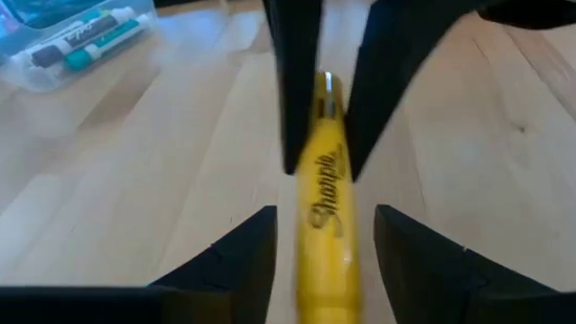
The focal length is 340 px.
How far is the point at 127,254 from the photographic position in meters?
0.192

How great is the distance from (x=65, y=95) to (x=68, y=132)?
86mm

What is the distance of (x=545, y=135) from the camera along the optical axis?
190mm

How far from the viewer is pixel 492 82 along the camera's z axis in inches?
9.29

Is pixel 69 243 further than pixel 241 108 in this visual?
No

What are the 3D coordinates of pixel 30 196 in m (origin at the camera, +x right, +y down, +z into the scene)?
(-0.187, 0.025, 0.250)

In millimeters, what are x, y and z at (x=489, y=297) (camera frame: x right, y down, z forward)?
(33, 22, 54)

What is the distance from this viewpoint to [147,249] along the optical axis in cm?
19.1

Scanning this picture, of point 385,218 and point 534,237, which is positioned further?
point 534,237

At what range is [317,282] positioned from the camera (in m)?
0.080

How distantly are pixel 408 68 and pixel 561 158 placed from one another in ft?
0.440

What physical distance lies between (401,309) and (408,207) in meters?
0.097

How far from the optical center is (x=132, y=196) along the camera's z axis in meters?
0.227

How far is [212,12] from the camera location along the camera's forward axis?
0.472m

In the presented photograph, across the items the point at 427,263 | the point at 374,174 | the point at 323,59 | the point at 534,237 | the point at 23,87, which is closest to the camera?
the point at 427,263

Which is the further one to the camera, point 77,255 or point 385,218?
point 77,255

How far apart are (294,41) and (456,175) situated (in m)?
0.131

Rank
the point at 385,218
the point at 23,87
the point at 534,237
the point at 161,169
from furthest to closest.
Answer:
the point at 23,87 > the point at 161,169 > the point at 534,237 > the point at 385,218

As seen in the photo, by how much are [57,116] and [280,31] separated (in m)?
0.324

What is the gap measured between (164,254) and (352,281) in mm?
135

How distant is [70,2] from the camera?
537mm

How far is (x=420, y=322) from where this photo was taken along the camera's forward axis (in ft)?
0.246

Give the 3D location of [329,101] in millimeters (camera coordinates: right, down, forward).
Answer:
(15, -21, 117)
